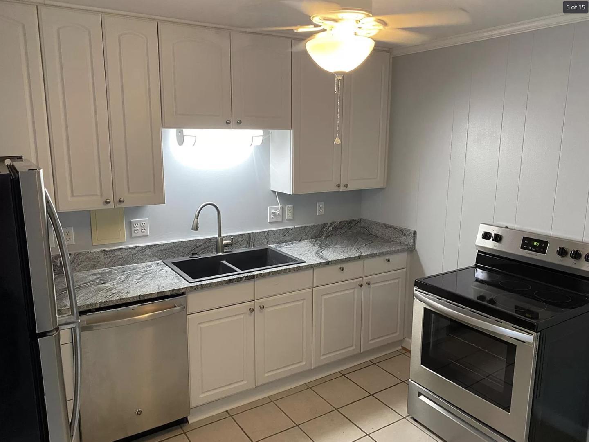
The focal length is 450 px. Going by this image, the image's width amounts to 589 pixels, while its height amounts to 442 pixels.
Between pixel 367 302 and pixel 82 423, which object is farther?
pixel 367 302

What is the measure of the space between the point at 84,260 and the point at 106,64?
1.11m

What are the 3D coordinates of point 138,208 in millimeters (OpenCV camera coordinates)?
(-954, -74, 2734)

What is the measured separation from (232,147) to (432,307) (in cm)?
163

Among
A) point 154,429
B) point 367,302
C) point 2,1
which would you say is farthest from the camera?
point 367,302

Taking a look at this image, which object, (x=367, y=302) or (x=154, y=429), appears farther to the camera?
(x=367, y=302)

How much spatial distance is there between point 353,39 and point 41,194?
1.28 metres

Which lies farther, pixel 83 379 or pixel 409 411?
pixel 409 411

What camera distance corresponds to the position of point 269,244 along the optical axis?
3.25 m

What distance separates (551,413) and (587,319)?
0.48m

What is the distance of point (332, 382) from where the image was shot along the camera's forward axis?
118 inches

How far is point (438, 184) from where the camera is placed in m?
3.05

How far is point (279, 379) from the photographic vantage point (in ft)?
9.42

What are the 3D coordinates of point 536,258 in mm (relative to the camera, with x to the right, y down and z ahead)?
(1329, 208, 2455)

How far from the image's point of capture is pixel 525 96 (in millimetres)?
2500

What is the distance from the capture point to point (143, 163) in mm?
2445

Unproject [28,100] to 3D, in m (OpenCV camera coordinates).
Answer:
(-1.26, -0.57, 2.12)

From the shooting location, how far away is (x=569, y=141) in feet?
7.66

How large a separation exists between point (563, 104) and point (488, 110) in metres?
0.43

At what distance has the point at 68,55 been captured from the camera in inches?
85.4

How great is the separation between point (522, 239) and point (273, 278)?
144 cm

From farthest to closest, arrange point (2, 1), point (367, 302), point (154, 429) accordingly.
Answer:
point (367, 302) > point (154, 429) > point (2, 1)

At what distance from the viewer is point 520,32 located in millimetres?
2479
